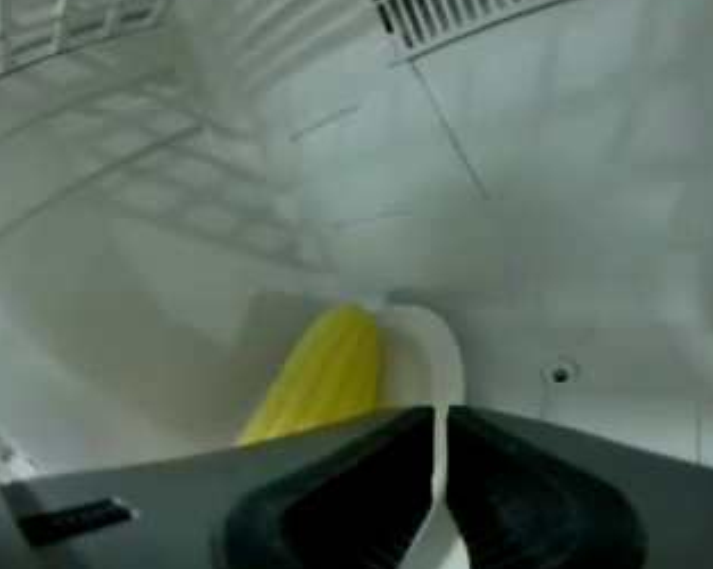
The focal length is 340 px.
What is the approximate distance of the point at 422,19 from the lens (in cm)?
11.1

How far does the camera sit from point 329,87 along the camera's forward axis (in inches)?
6.21

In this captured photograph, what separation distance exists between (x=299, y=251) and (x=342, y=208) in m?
0.062

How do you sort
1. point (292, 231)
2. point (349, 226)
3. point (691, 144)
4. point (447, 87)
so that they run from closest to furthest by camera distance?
point (691, 144) → point (447, 87) → point (349, 226) → point (292, 231)

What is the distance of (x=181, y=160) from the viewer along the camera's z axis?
199mm

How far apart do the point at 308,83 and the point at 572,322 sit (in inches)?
7.16

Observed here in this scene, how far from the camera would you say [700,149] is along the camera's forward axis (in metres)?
0.075

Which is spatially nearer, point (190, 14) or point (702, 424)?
point (702, 424)

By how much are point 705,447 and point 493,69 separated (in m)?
0.166

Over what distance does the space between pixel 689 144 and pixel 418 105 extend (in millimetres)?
111

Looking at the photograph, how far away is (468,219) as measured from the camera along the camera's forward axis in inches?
6.15

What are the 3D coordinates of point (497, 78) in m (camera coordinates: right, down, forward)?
(0.050, -0.079, 0.109)

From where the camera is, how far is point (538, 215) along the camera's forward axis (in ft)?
0.434

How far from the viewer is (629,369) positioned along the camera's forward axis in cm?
12.1

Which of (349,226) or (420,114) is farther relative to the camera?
(349,226)

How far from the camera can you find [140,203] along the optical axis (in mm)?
184

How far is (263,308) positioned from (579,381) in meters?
0.196

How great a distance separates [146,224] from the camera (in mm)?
188

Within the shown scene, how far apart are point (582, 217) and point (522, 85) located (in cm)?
6.0

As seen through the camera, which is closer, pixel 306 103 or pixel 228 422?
pixel 306 103

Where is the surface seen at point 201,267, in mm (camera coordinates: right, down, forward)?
(-94, -9, 210)

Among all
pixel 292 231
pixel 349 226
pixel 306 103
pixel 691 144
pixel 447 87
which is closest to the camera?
pixel 691 144

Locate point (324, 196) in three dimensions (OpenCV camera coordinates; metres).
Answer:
(-0.020, -0.053, 0.208)
